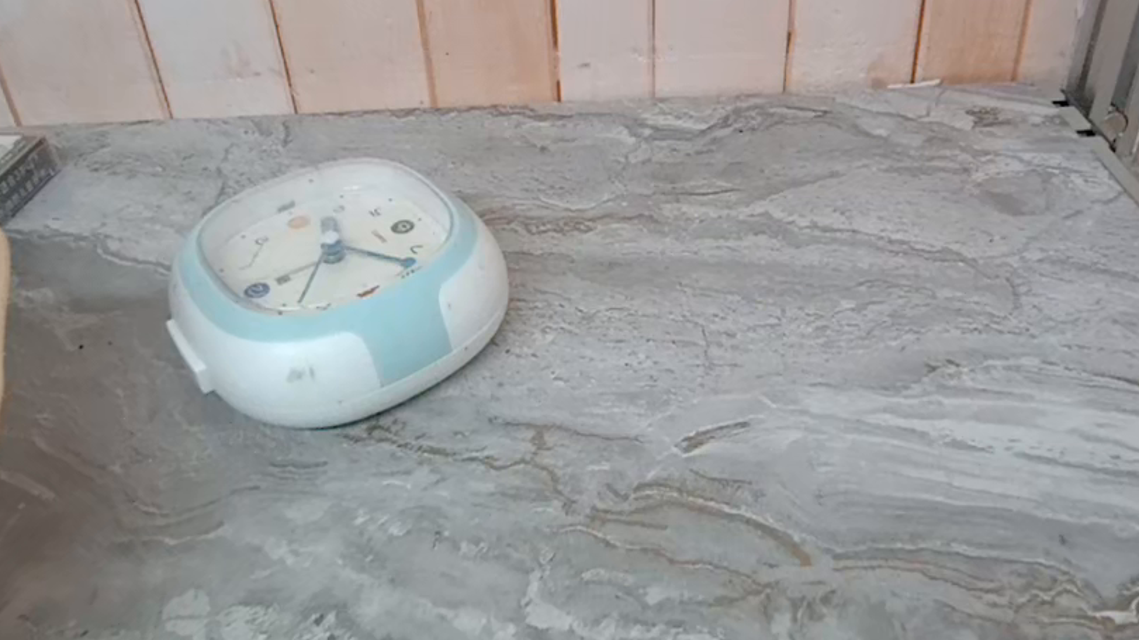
### Give me the width of the white clock at (338, 296), please. I need it in millimetres. Just the number.
97

